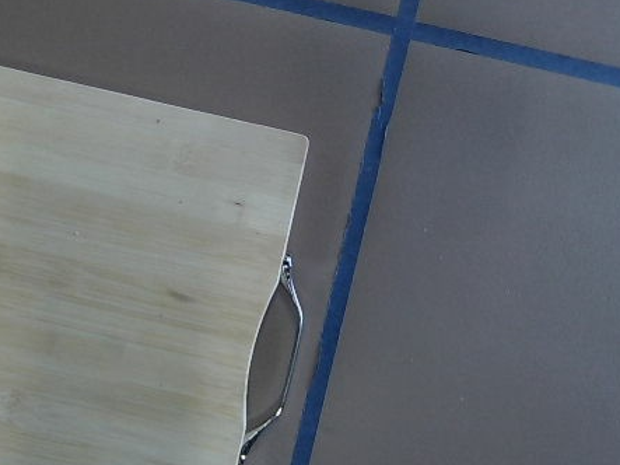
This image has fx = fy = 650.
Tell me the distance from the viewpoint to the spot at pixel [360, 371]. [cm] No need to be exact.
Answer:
Depth: 36 centimeters.
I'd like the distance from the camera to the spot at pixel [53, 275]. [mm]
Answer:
Close to 347 millimeters.
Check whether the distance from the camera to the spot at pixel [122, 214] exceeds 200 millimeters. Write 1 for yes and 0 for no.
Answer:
1
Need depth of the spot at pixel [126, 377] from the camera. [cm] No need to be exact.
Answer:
The depth is 35 centimeters.
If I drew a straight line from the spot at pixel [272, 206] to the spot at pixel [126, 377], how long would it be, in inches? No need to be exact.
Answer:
Estimated: 5 inches.
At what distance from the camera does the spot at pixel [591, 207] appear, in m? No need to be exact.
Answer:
Maybe 0.37 meters.
